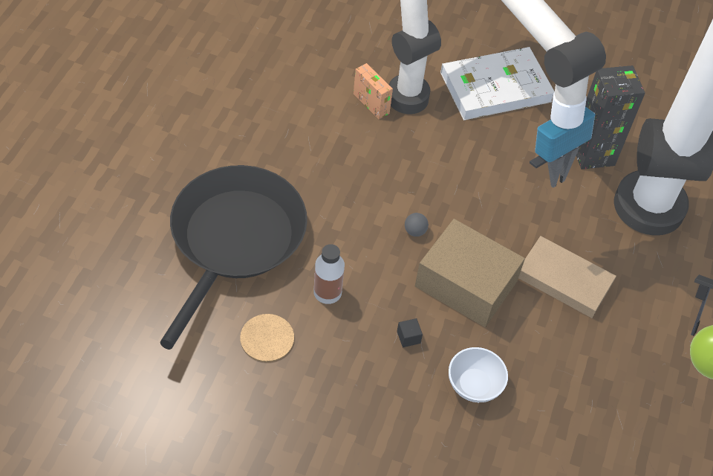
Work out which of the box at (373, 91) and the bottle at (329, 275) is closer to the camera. The bottle.
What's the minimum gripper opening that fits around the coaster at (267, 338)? 9 cm.
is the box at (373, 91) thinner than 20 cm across Yes.
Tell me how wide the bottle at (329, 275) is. 5 cm.
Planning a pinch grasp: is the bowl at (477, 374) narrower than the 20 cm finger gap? Yes.
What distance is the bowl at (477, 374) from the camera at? 179 cm.
